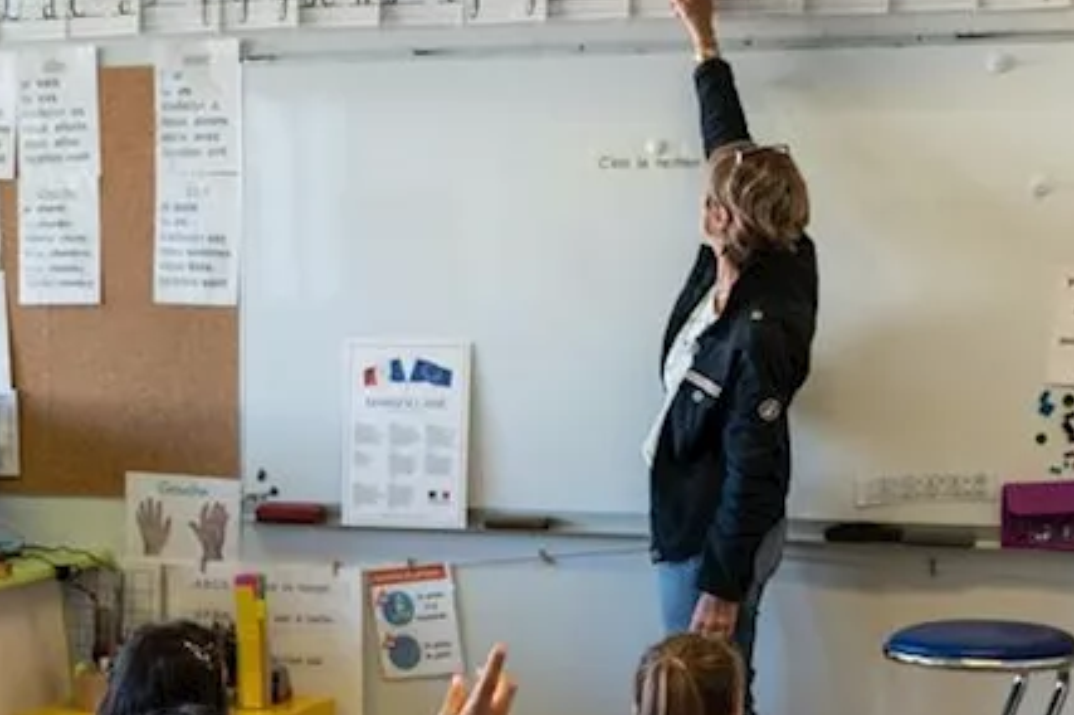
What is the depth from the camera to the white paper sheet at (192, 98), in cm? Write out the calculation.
Edge pixels: (211, 39), (210, 171)
Physical span across the line of sight ≈ 32.7 cm
Apparent span = √((211 - 210)² + (171 - 39)²) = 132 px
Focal length ≈ 2920 px
Distance from the camera = focal length × physical span / apparent span = 2920 × 32.7 / 132 = 723.4 cm
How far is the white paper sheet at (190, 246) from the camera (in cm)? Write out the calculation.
Edge pixels: (194, 171), (189, 309)
Physical span across the line of sight ≈ 34.3 cm
Apparent span = √((194 - 189)² + (309 - 171)²) = 138 px
Distance from the camera = focal length × physical span / apparent span = 2920 × 34.3 / 138 = 725.8 cm
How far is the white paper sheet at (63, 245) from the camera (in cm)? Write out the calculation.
Edge pixels: (57, 167), (58, 306)
Physical span across the line of sight ≈ 35.3 cm
Apparent span = √((58 - 57)² + (306 - 167)²) = 139 px
Distance from the camera = focal length × physical span / apparent span = 2920 × 35.3 / 139 = 741.6 cm
